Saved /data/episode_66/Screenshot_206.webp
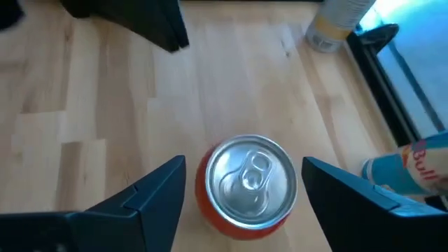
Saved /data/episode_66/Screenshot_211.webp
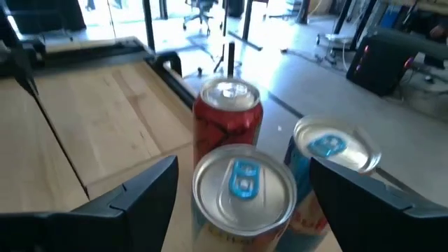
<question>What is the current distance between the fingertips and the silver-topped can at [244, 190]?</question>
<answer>Around 0.014 m, I'd say.</answer>
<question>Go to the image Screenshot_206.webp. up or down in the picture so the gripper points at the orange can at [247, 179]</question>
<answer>Go down.</answer>
